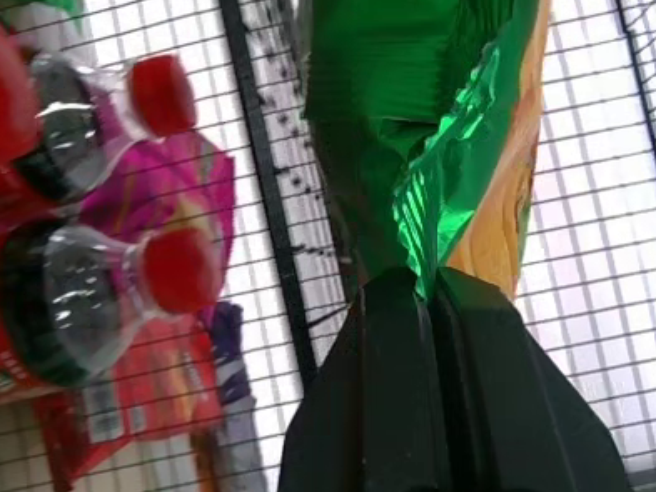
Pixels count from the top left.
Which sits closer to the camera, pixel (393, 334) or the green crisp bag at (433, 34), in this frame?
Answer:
pixel (393, 334)
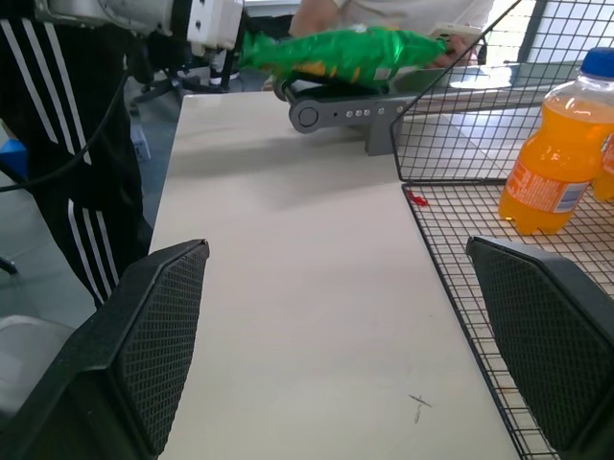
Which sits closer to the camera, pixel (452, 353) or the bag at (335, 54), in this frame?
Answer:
pixel (452, 353)
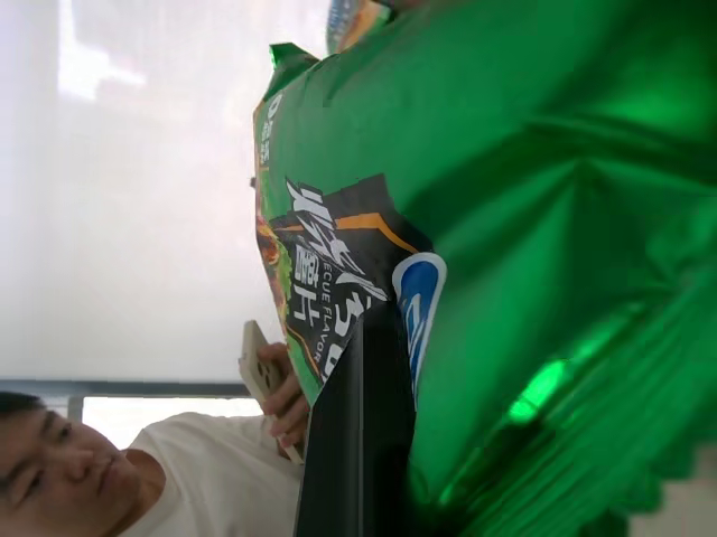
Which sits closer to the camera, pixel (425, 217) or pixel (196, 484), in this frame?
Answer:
pixel (425, 217)
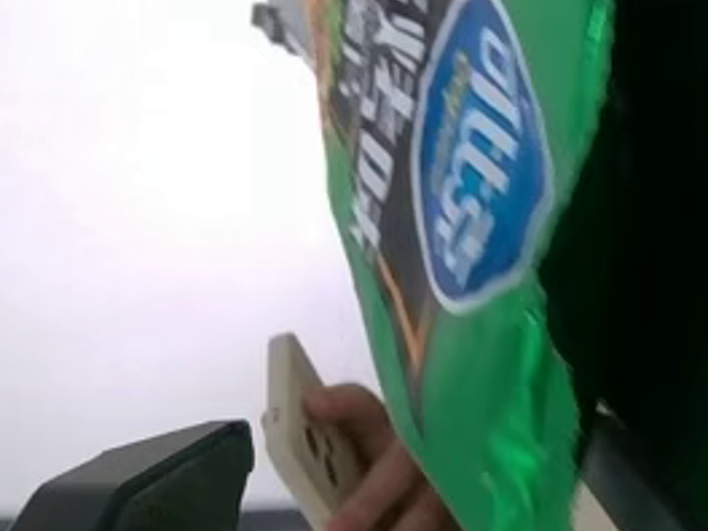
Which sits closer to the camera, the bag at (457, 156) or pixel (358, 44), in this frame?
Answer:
bag at (457, 156)
